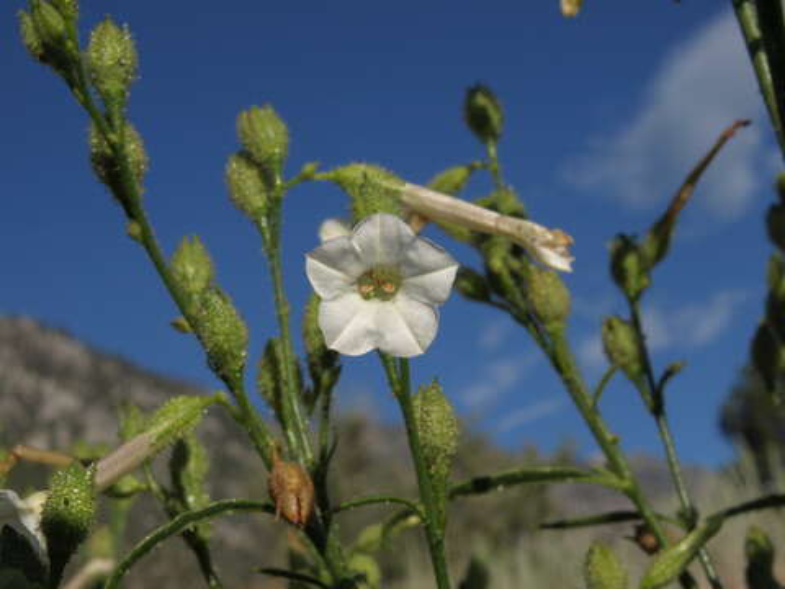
width across the white flower @ [380, 288]: 2 centimeters.
viewer distance to the slender flower stalk @ [285, 331]: 21 centimeters.
